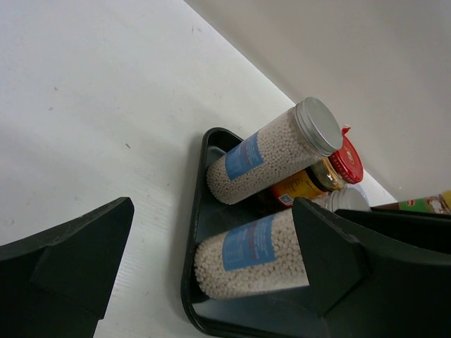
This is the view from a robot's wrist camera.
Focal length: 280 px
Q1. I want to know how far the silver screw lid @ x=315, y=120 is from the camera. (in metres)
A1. 0.242 metres

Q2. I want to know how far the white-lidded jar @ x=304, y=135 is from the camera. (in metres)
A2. 0.242 metres

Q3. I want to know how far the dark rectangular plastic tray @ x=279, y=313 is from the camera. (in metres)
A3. 0.322 metres

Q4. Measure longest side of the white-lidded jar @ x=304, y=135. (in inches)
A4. 6.1 inches

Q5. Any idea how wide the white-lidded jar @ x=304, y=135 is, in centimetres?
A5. 5.5 centimetres

